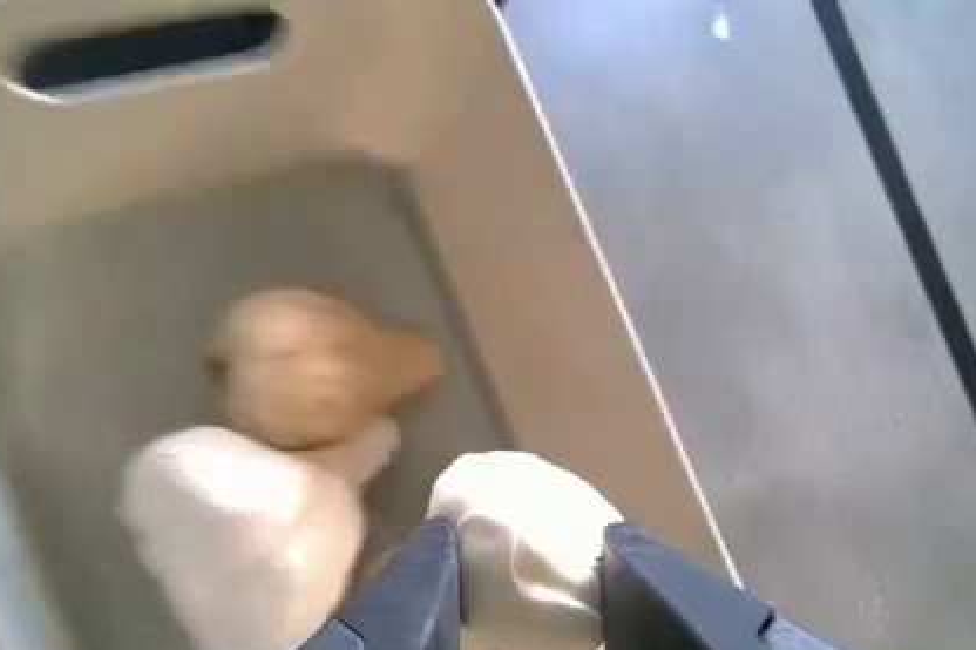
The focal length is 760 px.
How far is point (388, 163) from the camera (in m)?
0.23
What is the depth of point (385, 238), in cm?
22.8
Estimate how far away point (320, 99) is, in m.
0.20
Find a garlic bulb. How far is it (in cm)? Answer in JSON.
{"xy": [313, 371], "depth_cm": 18.3}
